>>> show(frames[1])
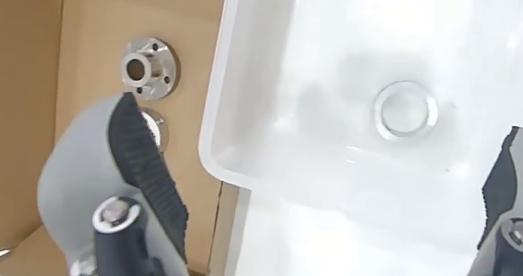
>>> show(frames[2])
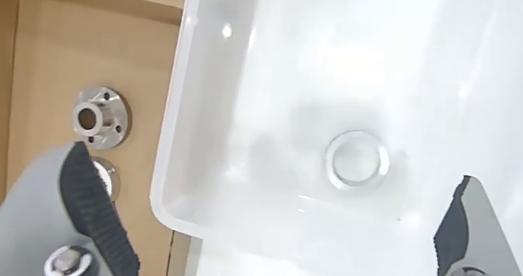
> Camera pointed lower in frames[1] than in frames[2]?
Yes
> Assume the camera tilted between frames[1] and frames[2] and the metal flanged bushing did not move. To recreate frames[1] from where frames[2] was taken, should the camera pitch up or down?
Down
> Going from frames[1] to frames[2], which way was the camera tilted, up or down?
Up
